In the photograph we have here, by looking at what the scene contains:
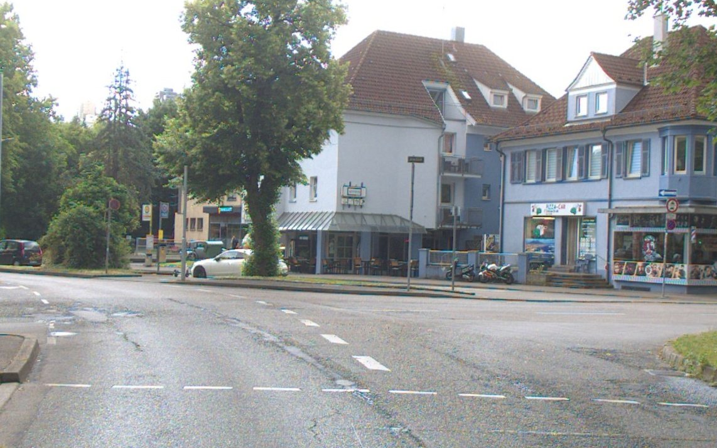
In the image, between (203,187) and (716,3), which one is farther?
(203,187)

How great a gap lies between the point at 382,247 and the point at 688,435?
57.4 metres

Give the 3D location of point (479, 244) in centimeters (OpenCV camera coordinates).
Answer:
(734, 119, 6191)

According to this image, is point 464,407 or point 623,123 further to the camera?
point 623,123

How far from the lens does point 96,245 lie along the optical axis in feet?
143

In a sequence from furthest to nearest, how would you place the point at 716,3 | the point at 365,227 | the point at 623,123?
the point at 365,227 > the point at 623,123 > the point at 716,3

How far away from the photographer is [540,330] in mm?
19903

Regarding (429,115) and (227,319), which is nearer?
(227,319)

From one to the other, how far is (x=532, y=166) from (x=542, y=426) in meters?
45.8

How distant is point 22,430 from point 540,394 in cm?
535

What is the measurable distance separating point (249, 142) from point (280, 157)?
2576 mm

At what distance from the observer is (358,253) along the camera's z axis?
2404 inches

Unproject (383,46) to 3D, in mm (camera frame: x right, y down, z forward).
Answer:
(1550, -10493, 62919)

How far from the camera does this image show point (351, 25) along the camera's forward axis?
39.1m

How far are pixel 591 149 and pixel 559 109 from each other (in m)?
4.95

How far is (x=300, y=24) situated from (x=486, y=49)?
3066 cm

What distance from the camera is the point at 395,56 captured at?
2471 inches

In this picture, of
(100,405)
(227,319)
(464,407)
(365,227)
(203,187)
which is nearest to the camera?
(100,405)

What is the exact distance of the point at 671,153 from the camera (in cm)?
4448

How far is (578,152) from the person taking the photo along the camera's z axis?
50.0 metres

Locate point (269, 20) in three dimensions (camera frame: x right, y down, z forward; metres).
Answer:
(-3.14, -6.86, 35.82)

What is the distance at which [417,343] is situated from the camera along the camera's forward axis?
1584cm

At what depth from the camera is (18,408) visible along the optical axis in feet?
28.4
